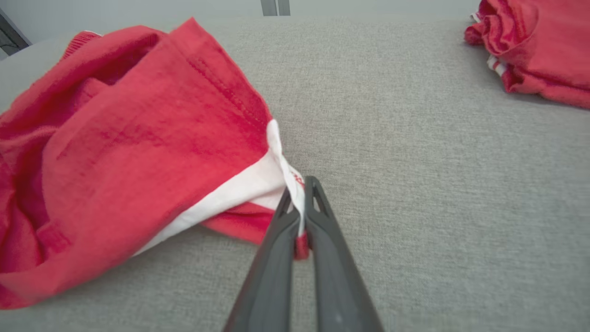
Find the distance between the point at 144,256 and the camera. Around 13.4 cm.
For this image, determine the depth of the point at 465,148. Around 15.4 cm.
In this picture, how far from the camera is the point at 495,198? Around 13.3 cm.
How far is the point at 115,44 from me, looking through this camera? Around 14.9 cm.
